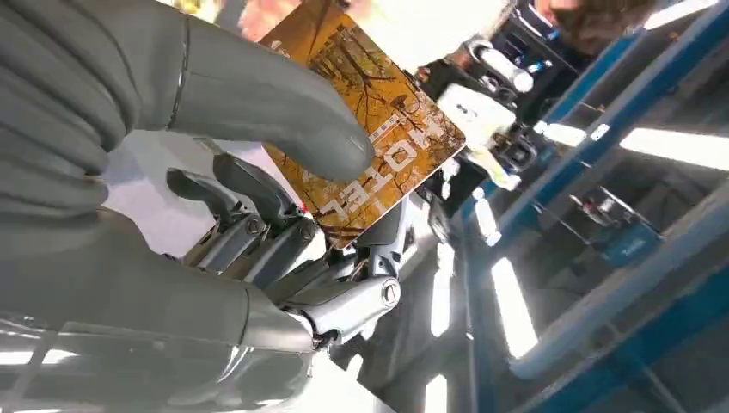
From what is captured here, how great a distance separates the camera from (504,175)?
200.4cm

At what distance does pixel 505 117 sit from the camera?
79.04 inches

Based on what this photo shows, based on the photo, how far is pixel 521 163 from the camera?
2.169 m

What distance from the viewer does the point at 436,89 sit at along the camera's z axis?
79.69 inches

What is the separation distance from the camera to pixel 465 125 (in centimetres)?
200.4

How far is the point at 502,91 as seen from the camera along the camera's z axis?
2.111 metres

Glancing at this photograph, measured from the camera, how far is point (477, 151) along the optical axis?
204.0 centimetres

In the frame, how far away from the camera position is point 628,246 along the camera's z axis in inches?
75.11
